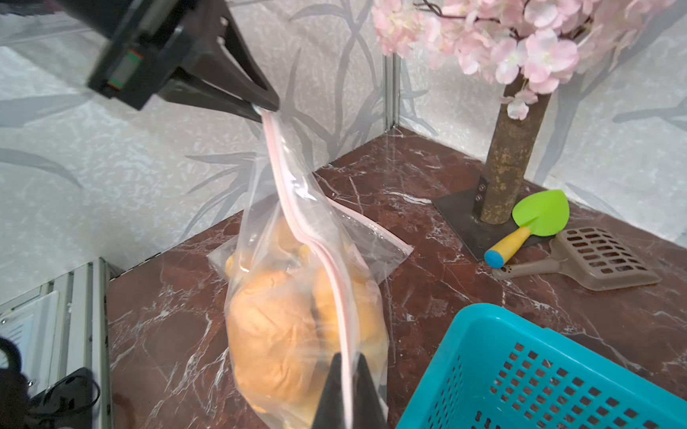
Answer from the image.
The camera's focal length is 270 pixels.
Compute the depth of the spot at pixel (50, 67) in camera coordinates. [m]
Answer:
0.367 meters
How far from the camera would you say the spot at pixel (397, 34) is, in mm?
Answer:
349 millimeters
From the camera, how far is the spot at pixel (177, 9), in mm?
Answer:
143 millimeters
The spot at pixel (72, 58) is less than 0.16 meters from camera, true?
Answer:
No
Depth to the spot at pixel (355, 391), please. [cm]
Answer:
7.5 centimeters
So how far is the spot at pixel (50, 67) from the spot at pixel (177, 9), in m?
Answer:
0.392 meters
